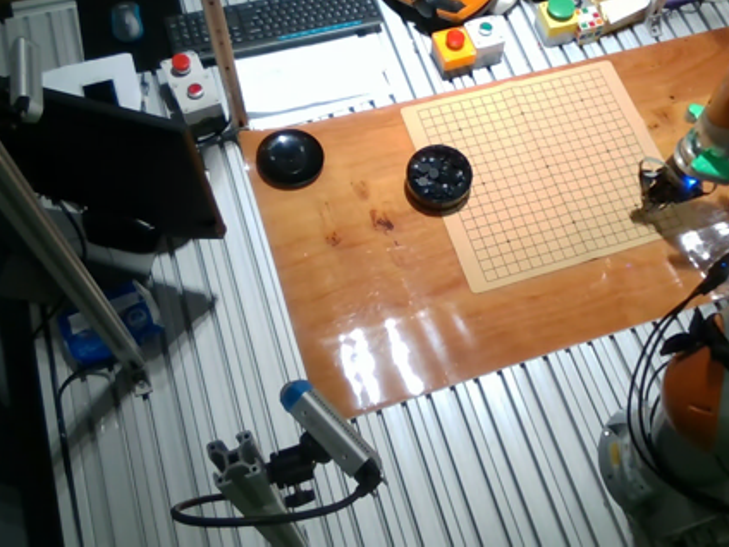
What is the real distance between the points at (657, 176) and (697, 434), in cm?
59.3
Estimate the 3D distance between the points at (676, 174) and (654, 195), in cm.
9.9
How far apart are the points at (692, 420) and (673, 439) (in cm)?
4.6
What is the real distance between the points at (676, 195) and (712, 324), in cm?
53.7
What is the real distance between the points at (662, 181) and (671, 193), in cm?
4.9
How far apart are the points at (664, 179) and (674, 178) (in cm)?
3.7
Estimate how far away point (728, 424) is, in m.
0.96
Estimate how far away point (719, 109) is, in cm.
124.0
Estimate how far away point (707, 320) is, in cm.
99.8
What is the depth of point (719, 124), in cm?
125.4
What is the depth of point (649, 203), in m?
1.53
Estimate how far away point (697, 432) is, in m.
0.98
